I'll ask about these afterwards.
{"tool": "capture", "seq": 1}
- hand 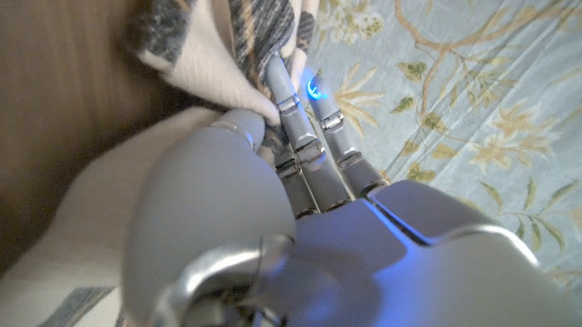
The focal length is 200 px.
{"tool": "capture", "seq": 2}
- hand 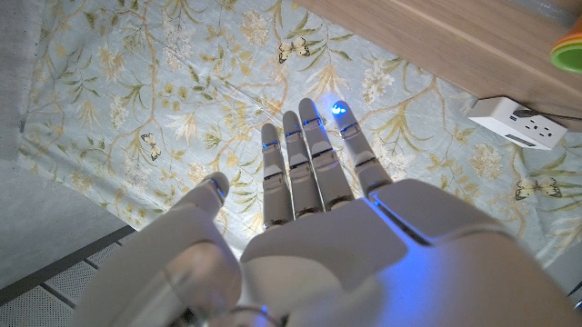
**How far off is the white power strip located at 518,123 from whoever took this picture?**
0.420 metres

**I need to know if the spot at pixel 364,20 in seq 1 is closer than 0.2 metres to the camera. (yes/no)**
No

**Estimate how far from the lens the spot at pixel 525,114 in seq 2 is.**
0.403 metres

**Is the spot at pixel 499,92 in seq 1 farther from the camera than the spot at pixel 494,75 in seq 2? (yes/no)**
No

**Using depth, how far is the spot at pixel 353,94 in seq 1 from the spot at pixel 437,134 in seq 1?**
0.157 metres

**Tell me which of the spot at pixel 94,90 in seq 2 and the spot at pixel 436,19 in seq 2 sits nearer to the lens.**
The spot at pixel 436,19 in seq 2

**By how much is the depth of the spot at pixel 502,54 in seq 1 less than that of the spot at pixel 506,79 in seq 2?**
0.086 metres

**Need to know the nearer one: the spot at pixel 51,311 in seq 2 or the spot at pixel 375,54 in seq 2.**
The spot at pixel 375,54 in seq 2

